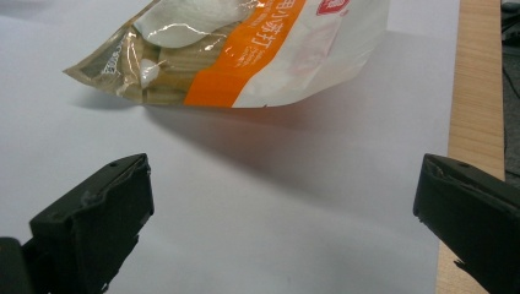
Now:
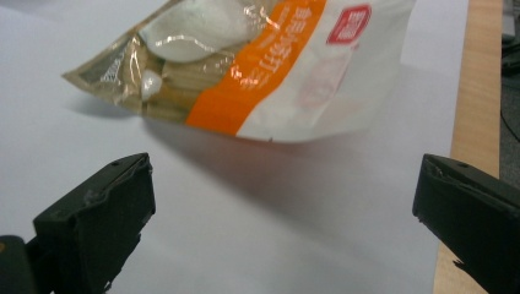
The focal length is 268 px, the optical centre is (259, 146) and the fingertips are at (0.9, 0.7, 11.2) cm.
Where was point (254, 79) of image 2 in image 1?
[248, 55]
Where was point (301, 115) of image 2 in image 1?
[293, 81]
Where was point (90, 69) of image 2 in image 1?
[90, 63]
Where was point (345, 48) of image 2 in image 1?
[334, 16]
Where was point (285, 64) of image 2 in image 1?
[277, 39]
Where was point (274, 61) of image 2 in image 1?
[266, 38]
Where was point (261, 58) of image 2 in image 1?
[254, 36]
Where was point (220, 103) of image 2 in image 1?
[215, 80]
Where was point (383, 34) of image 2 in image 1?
out of view
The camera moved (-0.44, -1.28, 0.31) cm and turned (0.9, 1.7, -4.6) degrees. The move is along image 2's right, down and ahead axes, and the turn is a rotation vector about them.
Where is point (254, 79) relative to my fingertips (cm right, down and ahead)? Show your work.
Same point in image 1: (248, 55)
Lens distortion: small
Corrected for the turn = (248, 55) rotated by (-0.9, -1.7, 4.6) degrees = (247, 59)
Parallax in y = 59 - 79 = -20 px
Pixels from centre = 59 - 146 = -87 px
Depth = (focal length * move down - pixels from centre * move ahead) / parallax = (268 * (-1.28) - (-87) * 0.31) / (-20) = (-343.04 - (-26.97)) / (-20) = -316.07 / (-20) = 15.8 cm
Right of the camera = (x - centre x) * depth / focal length = (254 - 259) * 15.8 / 268 = -0.3 cm
Down from the camera = (y - centre y) * depth / focal length = (79 - 146) * 15.8 / 268 = -4.0 cm
From the fingertips = (right, down, depth) - fingertips = (-0.3, -4.0, 15.8) - (0.9, 0.7, 11.2) = (-1.2, -4.7, 4.6) cm
Between the fingers? no
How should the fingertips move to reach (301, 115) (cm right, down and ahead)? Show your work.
Same point in image 1: (293, 81)
Lens distortion: small
Corrected for the turn = (293, 81) rotated by (-0.9, -1.7, 4.6) degrees = (290, 88)
Parallax in y = 88 - 115 = -27 px
Pixels from centre = 88 - 146 = -58 px
Depth = (focal length * move down - pixels from centre * move ahead) / parallax = (268 * (-1.28) - (-58) * 0.31) / (-27) = (-343.04 - (-17.98)) / (-27) = -325.06 / (-27) = 12.0 cm
Right of the camera = (x - centre x) * depth / focal length = (301 - 259) * 12.0 / 268 = 1.9 cm
Down from the camera = (y - centre y) * depth / focal length = (115 - 146) * 12.0 / 268 = -1.4 cm
From the fingertips = (right, down, depth) - fingertips = (1.9, -1.4, 12.0) - (0.9, 0.7, 11.2) = (1.0, -2.1, 0.8) cm
Between the fingers? maybe
